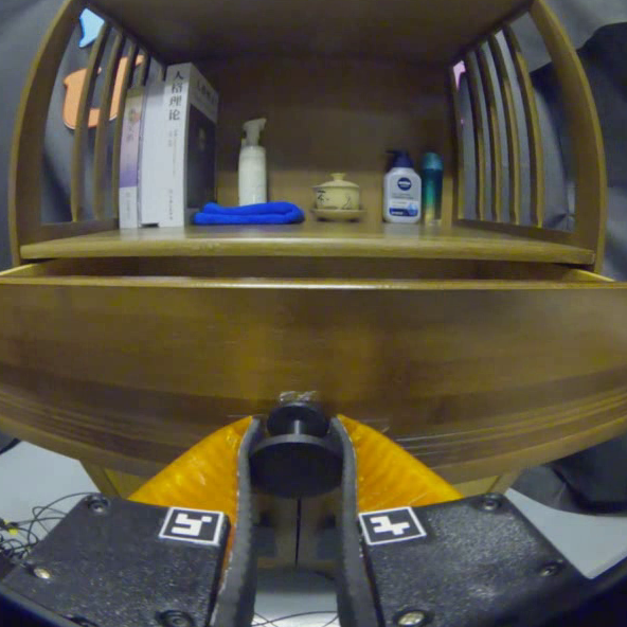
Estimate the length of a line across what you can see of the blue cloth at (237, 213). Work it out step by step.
Physical size ~ 13.5 cm
Edges: (197, 213), (303, 213)
Size in the image = 303 - 197 = 106 px
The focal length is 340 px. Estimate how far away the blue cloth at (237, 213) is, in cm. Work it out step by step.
Depth = focal length * physical size / size in the image = 340 * 13.5 / 106 = 43.3 cm
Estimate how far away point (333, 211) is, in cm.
47.2
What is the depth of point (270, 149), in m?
0.52
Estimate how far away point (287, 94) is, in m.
0.49
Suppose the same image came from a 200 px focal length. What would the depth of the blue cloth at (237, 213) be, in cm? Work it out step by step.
Depth = focal length * physical size / size in the image = 200 * 13.5 / 106 = 25.5 cm
